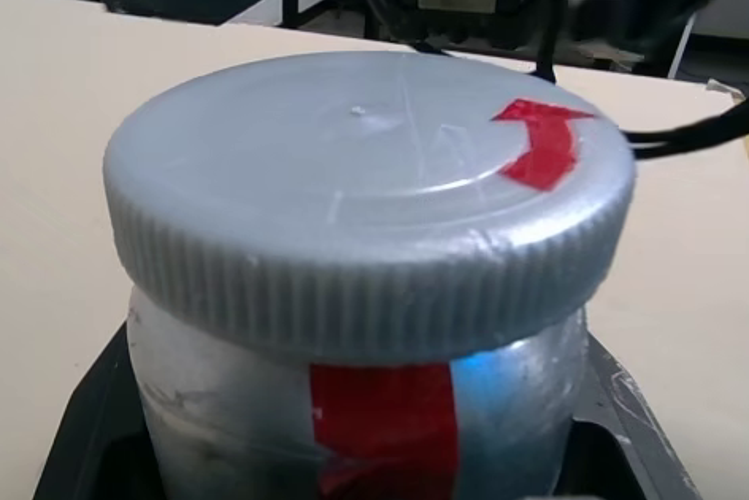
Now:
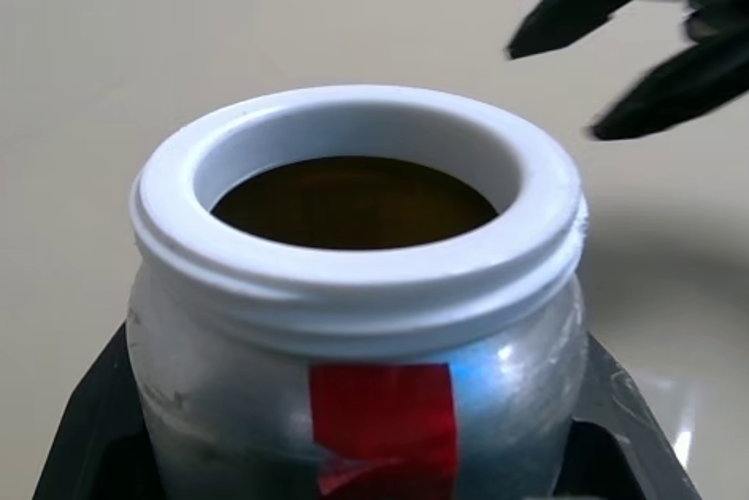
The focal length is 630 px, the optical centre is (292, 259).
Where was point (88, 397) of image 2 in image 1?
on the gripper
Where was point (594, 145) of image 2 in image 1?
hidden
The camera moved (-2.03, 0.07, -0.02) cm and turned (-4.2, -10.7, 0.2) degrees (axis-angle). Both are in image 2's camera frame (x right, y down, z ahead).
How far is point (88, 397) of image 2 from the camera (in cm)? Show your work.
Same point in image 1: it moves with the camera, so can't triangulate
Estimated depth ≈ 8.6 cm
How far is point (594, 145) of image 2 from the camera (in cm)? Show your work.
Same point in image 1: hidden, so can't triangulate
Estimated depth ≈ 39.1 cm
